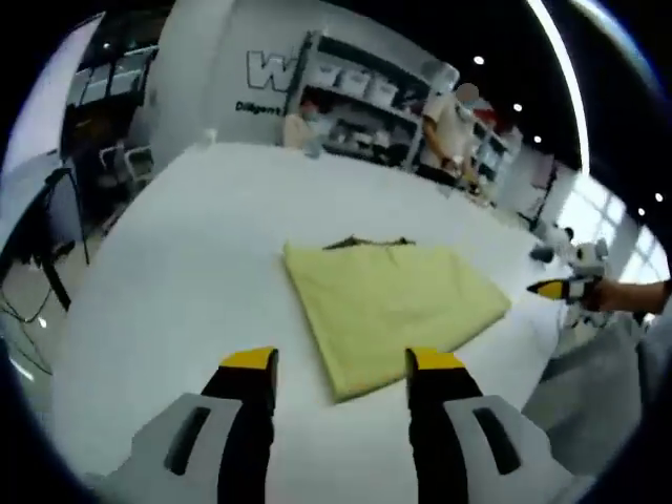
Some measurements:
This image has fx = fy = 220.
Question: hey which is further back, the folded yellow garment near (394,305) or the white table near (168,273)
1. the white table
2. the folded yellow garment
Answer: 2

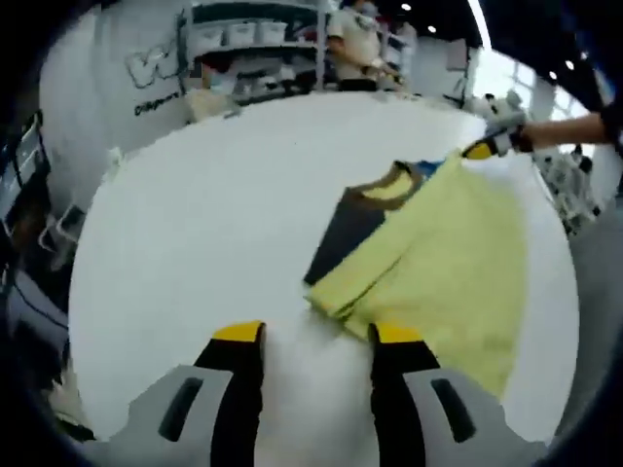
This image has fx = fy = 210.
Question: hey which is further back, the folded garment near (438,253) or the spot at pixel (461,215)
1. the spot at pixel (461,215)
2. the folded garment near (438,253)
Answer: 1

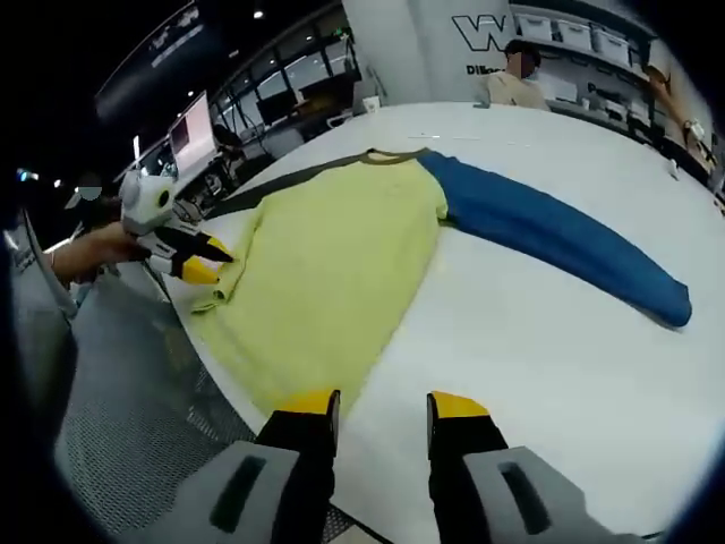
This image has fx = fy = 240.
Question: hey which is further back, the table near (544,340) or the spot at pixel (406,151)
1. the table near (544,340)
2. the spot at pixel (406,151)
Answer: 2

